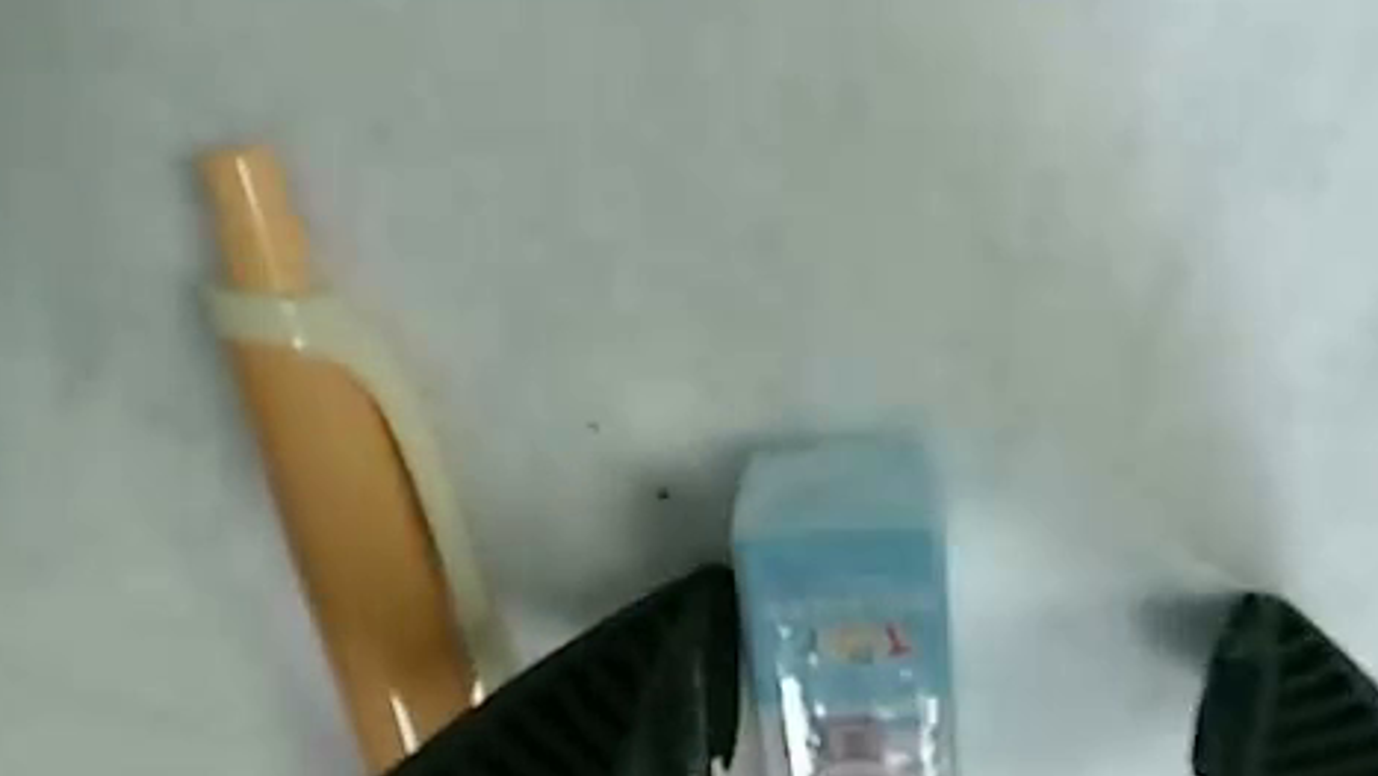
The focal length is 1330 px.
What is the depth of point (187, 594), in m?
0.141
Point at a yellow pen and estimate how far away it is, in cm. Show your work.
Location: (343, 464)
Edges: (266, 470), (423, 417)
Size in the image = √((423 − 266)² + (470 − 417)²) = 166 px
Physical size ≈ 1.6 cm
Distance = focal length × physical size ÷ size in the image = 1330 × 1.6 ÷ 166 = 12.8 cm
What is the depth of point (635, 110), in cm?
12.1
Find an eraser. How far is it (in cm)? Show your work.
Location: (857, 762)
Edges: (763, 774), (952, 763)
Size in the image = √((952 − 763)² + (774 − 763)²) = 189 px
Physical size ≈ 1.9 cm
Distance = focal length × physical size ÷ size in the image = 1330 × 1.9 ÷ 189 = 13.4 cm
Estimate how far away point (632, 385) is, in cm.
13.2
